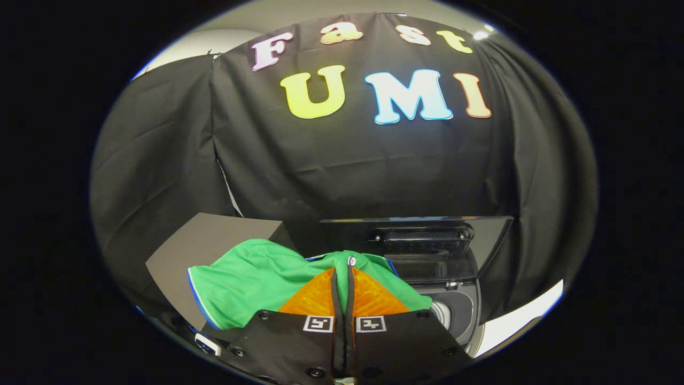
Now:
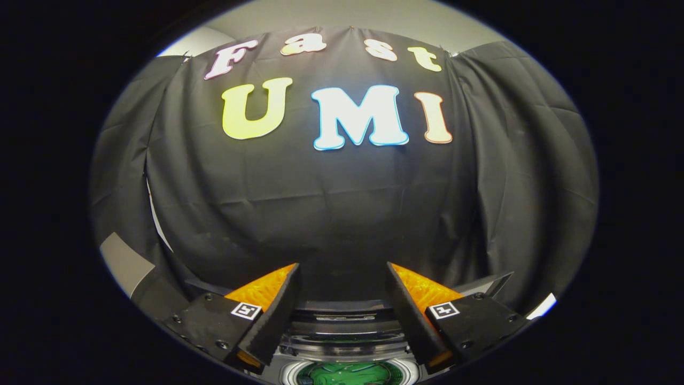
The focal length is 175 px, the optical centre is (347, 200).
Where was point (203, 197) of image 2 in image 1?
[280, 168]
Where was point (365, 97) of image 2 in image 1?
[412, 80]
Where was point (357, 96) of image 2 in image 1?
[404, 79]
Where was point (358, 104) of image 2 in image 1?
[407, 85]
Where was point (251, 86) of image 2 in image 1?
[307, 74]
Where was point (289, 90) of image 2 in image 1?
[343, 75]
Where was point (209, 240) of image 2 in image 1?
[285, 204]
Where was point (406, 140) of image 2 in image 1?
[451, 115]
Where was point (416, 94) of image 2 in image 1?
[454, 75]
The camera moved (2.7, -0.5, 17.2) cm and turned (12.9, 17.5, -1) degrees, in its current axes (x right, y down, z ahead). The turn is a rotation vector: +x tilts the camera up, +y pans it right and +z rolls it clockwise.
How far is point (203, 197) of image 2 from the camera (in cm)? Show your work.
Match in image 1: (280, 168)
Lens distortion: too large to triangulate
Depth ≈ 60.5 cm
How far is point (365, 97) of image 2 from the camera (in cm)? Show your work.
Match in image 1: (412, 80)
Lens distortion: too large to triangulate
Depth ≈ 58.4 cm
